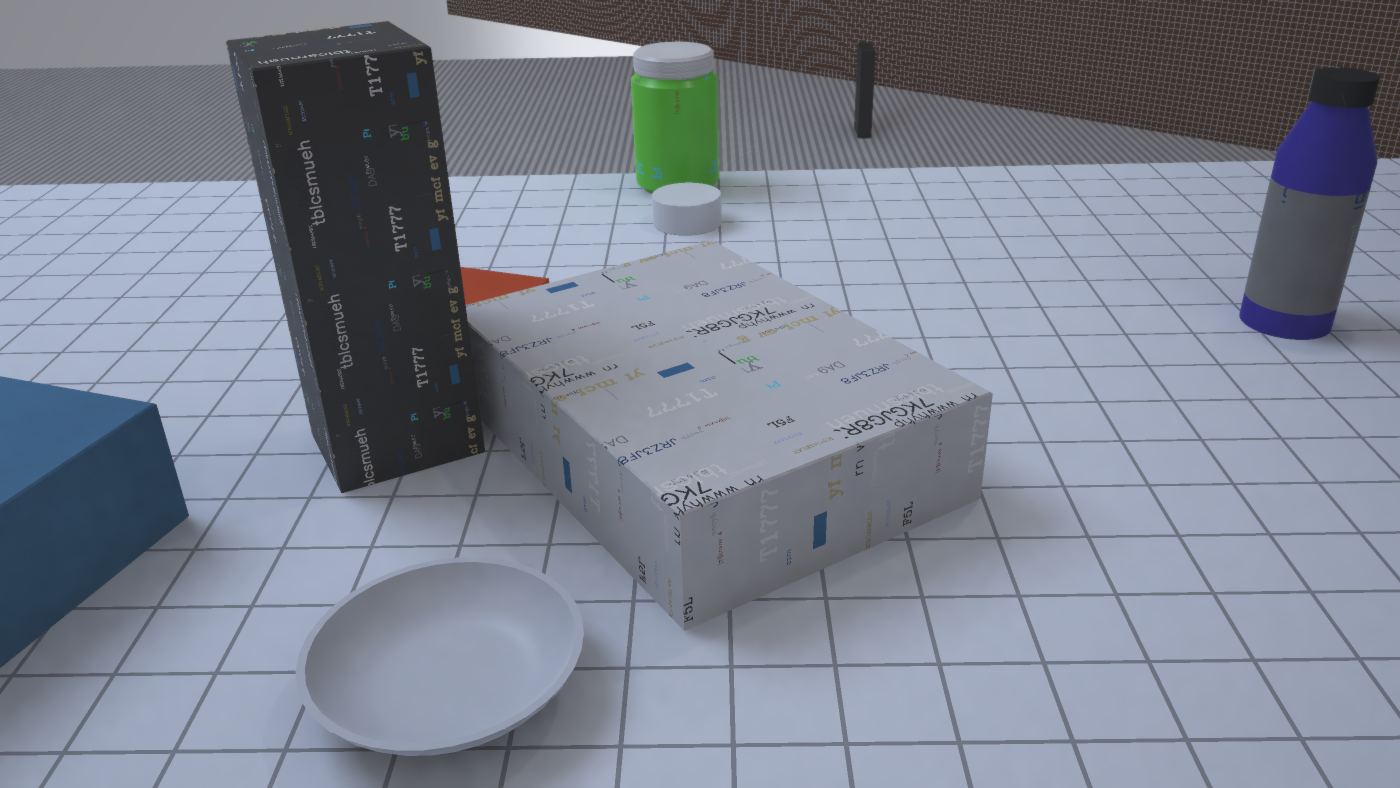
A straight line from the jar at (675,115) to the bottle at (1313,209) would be 42 cm long.
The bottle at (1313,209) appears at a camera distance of 60 cm.
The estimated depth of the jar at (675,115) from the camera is 82 cm.
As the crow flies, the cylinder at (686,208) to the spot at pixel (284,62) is 37 cm.
